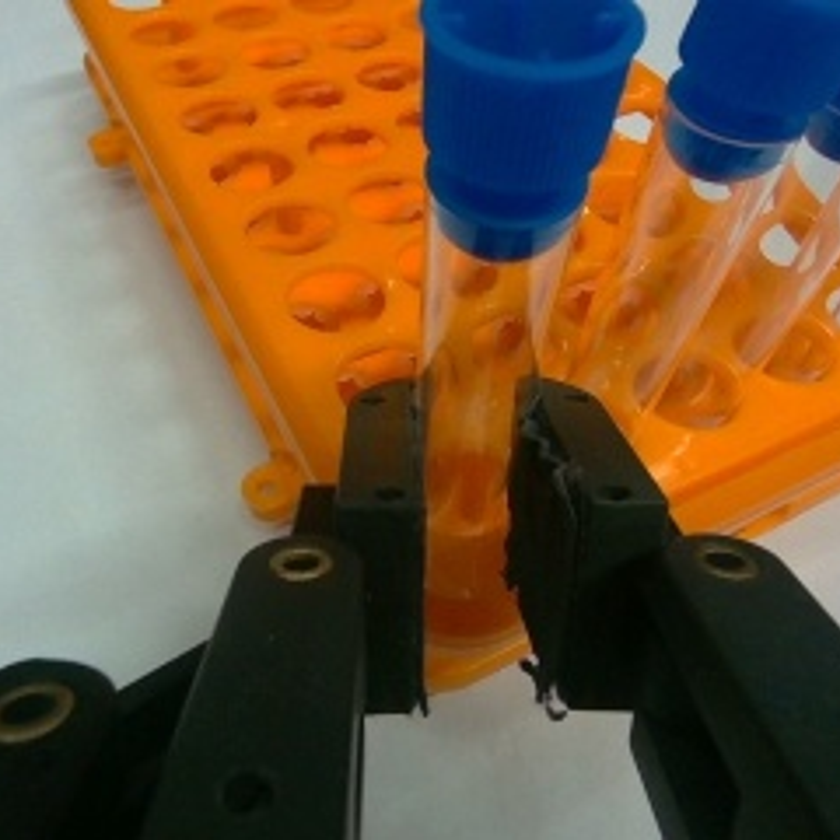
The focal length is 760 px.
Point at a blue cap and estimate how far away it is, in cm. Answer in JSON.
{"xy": [526, 61], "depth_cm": 5.1}
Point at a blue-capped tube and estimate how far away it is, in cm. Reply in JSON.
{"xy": [768, 54], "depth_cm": 6.6}
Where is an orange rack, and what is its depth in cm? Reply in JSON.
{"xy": [257, 92], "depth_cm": 18.4}
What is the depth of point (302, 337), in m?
0.135
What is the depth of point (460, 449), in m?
0.086
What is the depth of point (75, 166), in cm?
24.4
